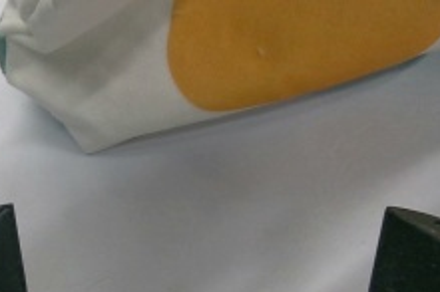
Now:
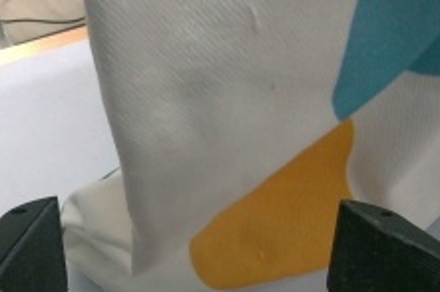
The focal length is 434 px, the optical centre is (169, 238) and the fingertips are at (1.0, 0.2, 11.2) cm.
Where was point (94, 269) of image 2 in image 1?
[50, 95]
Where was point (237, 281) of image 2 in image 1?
[234, 94]
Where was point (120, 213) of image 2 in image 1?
[70, 4]
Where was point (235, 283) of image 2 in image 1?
[231, 98]
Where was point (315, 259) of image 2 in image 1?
[334, 50]
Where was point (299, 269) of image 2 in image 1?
[315, 69]
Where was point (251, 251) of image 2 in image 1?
[248, 47]
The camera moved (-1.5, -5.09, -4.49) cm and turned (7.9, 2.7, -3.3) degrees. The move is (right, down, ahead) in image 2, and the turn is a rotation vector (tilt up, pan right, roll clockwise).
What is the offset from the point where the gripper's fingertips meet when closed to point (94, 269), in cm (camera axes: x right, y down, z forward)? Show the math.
In image 1: (50, 95)
Lens distortion: small
Corrected for the turn = (50, 95) rotated by (-7.9, -2.7, 3.3) degrees = (39, 150)
Parallax in y = 150 - 269 = -119 px
Pixels from centre = 150 - 238 = -88 px
Depth = (focal length · move down - pixels from centre · move ahead) / parallax = (434 · (-5.09) - (-88) · (-4.49)) / (-119) = (-2209.06 - 395.12) / (-119) = -2604.18 / (-119) = 21.9 cm
Right of the camera = (x - centre x) · depth / focal length = (94 - 169) · 21.9 / 434 = -3.8 cm
Down from the camera = (y - centre y) · depth / focal length = (269 - 238) · 21.9 / 434 = 1.6 cm
From the fingertips = (right, down, depth) - fingertips = (-3.8, 1.6, 21.9) - (1.0, 0.2, 11.2) = (-4.8, 1.4, 10.7) cm
Is that point where the fingertips would close? no
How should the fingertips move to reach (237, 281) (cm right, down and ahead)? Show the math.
In image 1: (234, 94)
Lens distortion: small
Corrected for the turn = (234, 94) rotated by (-7.9, -2.7, 3.3) degrees = (217, 162)
Parallax in y = 162 - 281 = -119 px
Pixels from centre = 162 - 238 = -76 px
Depth = (focal length · move down - pixels from centre · move ahead) / parallax = (434 · (-5.09) - (-76) · (-4.49)) / (-119) = (-2209.06 - 341.24) / (-119) = -2550.3 / (-119) = 21.4 cm
Right of the camera = (x - centre x) · depth / focal length = (237 - 169) · 21.4 / 434 = 3.4 cm
Down from the camera = (y - centre y) · depth / focal length = (281 - 238) · 21.4 / 434 = 2.1 cm
From the fingertips = (right, down, depth) - fingertips = (3.4, 2.1, 21.4) - (1.0, 0.2, 11.2) = (2.4, 1.9, 10.2) cm
Is that point where the fingertips would close? no
